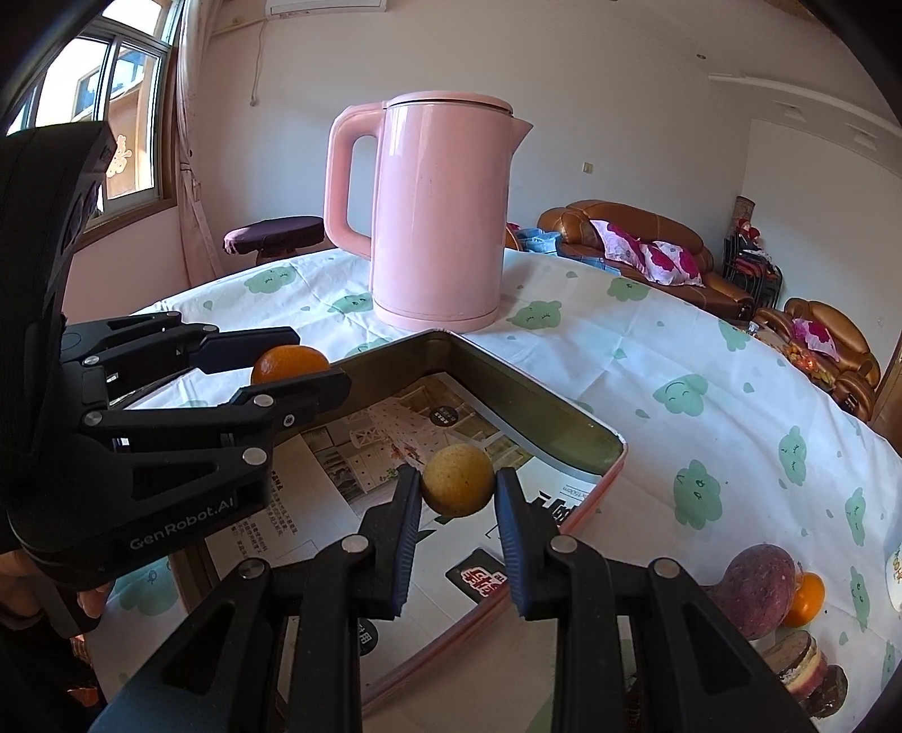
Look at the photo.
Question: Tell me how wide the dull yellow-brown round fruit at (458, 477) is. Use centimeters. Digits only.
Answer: 2.4

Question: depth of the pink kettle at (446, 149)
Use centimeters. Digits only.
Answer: 24.0

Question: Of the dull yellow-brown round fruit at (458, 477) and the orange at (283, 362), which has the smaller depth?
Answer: dull yellow-brown round fruit

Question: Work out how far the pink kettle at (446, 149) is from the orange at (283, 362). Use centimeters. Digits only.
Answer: 22.5

